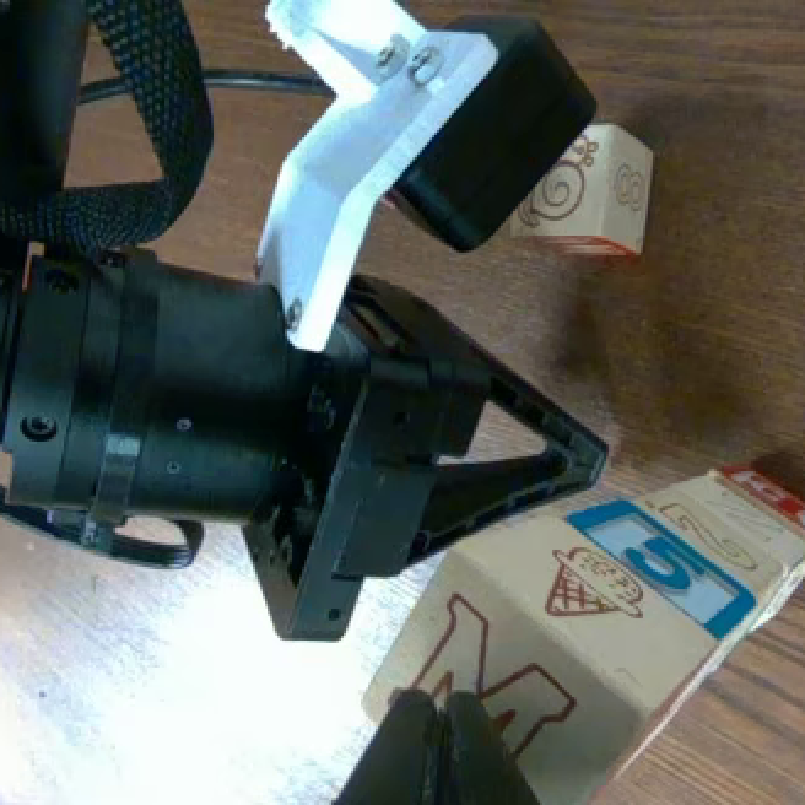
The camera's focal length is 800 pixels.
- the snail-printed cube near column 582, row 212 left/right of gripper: Right
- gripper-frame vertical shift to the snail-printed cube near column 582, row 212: Up: 37 mm
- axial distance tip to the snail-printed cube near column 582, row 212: 155 mm
